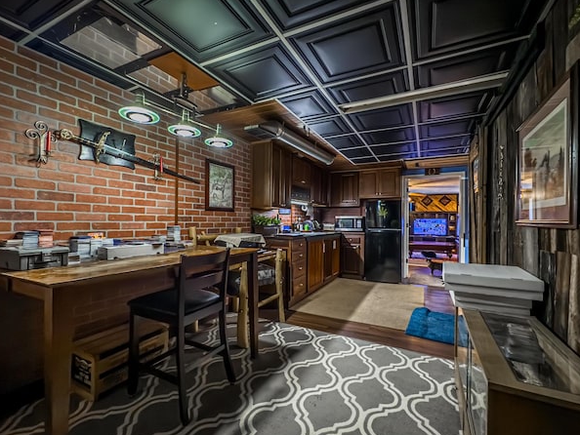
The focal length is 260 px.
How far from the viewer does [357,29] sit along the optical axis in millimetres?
1576

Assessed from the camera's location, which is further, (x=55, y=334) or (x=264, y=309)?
(x=264, y=309)

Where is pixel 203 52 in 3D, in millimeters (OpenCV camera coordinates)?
(-583, -1112, 1774)

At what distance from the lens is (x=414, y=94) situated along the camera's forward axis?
2364 mm

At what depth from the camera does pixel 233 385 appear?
1.74 metres

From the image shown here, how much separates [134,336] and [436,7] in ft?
8.38

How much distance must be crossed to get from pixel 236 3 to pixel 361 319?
3055 mm

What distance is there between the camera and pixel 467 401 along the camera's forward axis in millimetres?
1333

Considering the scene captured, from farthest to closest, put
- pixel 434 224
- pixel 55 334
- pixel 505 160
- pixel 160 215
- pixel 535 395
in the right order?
pixel 434 224
pixel 160 215
pixel 505 160
pixel 55 334
pixel 535 395

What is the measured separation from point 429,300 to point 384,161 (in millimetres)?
2558

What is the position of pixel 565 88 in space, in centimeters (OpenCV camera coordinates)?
(113, -53, 110)

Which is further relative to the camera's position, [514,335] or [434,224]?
[434,224]

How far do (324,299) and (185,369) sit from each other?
267 cm

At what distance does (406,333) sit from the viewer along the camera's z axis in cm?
264

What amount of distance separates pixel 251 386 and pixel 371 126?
2.92m

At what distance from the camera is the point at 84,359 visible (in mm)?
1637

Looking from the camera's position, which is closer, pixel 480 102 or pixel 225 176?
pixel 480 102

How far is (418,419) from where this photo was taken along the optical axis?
4.87 feet

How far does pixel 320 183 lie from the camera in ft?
18.1

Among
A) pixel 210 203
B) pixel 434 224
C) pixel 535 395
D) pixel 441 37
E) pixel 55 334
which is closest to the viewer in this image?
pixel 535 395

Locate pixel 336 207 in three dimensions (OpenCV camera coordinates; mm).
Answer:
(1043, -225, 5933)

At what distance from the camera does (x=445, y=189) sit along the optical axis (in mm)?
8558

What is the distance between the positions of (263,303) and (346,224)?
336cm
